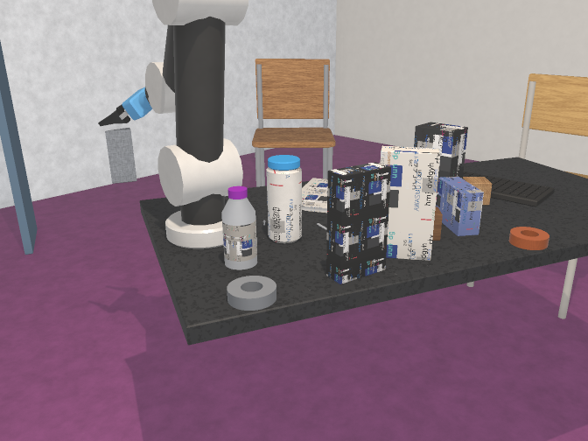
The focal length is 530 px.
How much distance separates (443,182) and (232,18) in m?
0.503

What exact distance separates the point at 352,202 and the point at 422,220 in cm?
15.7

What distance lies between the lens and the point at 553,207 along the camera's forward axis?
44.44 inches

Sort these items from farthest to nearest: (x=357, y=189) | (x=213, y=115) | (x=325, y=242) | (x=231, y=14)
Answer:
(x=325, y=242) → (x=213, y=115) → (x=231, y=14) → (x=357, y=189)

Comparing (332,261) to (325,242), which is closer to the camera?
(332,261)

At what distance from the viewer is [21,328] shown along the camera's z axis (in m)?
1.952

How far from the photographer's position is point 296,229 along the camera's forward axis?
95.2cm

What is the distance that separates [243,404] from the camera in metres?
1.538

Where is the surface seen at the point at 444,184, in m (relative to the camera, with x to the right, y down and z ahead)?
(0.298, -0.072, 1.027)

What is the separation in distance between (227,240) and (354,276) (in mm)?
210

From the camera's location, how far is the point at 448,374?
1641mm

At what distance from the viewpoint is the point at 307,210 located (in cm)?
112.5

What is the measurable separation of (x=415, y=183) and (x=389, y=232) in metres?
0.095

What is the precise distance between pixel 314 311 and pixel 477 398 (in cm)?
100.3

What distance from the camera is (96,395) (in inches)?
62.86

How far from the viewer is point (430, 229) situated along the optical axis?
0.861 meters

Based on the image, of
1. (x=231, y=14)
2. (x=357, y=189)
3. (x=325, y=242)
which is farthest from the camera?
(x=325, y=242)

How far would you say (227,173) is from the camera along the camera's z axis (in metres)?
0.934

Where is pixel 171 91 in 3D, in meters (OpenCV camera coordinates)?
(-0.250, -0.265, 1.095)

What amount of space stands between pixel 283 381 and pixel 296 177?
916 millimetres

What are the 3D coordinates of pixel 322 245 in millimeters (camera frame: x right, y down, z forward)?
(52, 45, 950)
